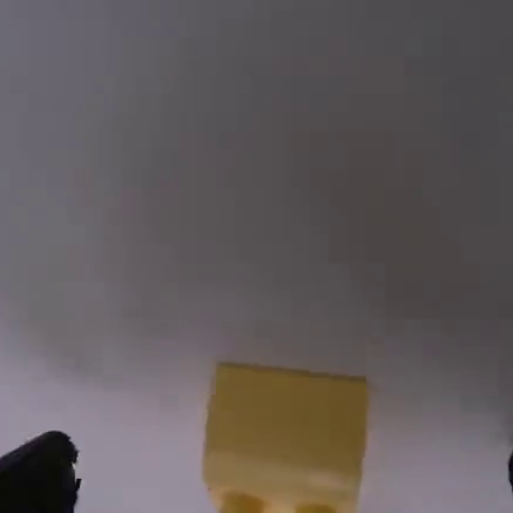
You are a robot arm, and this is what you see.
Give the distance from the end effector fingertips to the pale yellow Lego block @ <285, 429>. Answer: About 7 millimeters from the pale yellow Lego block @ <285, 429>.
